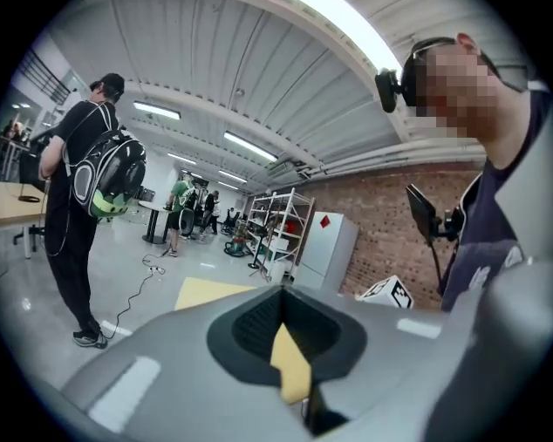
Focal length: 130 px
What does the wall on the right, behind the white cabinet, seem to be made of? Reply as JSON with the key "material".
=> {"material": "brick"}
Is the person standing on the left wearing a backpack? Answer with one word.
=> Yes
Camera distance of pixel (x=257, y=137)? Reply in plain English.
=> Somewhere near 2.61 meters.
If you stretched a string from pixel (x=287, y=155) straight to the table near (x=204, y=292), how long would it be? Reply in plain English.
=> My estimate is 3.24 meters.
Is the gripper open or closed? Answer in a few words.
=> It's hard to tell
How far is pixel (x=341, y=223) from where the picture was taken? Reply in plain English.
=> Approximately 1.55 meters.
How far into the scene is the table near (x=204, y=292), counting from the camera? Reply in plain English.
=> Its depth is about 0.52 meters.
